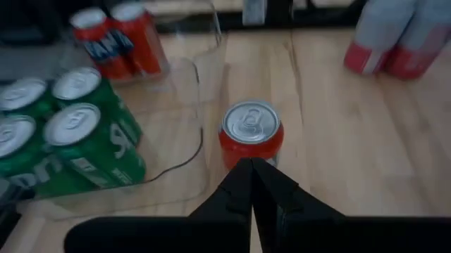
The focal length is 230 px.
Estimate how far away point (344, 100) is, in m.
0.38
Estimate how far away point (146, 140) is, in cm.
36.9
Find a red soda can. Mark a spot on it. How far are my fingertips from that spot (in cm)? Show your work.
Where the fingertips would meet: at (248, 168), depth ≈ 11.0 cm
Red soda can: at (251, 133), depth ≈ 20.7 cm
Ahead = object depth - fingertip depth = 20.7 - 11.0 = 9.7 cm
Right of the fingertips ≈ 1.2 cm
Down from the fingertips ≈ -1.5 cm
Distance = √(ahead² + right² + down²) = √(9.7² + 1.2² + (-1.5)²) = 9.9 cm
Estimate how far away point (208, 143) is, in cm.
35.4
